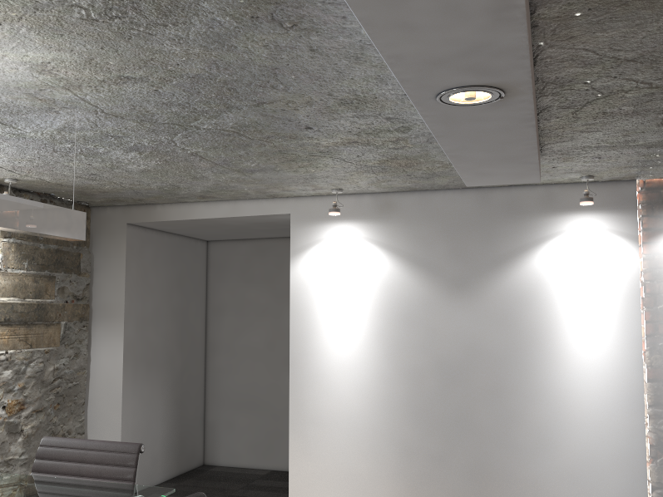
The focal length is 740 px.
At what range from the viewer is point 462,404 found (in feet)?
15.2

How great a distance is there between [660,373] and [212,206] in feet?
10.0

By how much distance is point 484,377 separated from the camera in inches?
181

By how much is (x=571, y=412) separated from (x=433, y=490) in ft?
3.17

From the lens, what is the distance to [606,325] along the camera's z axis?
444cm

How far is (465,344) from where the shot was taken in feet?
15.3

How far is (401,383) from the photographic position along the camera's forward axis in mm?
4749

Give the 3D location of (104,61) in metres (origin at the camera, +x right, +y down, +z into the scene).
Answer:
(-0.73, -0.60, 2.34)

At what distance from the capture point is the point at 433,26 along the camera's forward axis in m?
1.73

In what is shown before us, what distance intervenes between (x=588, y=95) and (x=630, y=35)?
0.61m

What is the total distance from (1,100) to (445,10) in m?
1.87

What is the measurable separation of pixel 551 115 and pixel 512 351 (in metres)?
1.95

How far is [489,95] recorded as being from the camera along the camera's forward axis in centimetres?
228

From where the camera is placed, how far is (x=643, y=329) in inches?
170

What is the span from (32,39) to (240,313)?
15.0ft

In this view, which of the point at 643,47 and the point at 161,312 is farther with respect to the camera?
the point at 161,312

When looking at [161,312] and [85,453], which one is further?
[161,312]

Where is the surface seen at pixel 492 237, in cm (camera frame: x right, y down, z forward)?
(100, -7, 467)

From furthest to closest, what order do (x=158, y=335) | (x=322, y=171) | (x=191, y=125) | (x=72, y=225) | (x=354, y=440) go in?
(x=158, y=335) → (x=354, y=440) → (x=322, y=171) → (x=191, y=125) → (x=72, y=225)

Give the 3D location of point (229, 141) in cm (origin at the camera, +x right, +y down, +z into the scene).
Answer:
(-48, -50, 345)

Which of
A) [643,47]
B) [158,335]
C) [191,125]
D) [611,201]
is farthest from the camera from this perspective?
[158,335]

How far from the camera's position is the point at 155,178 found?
436cm

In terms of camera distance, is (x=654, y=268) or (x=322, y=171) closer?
(x=654, y=268)
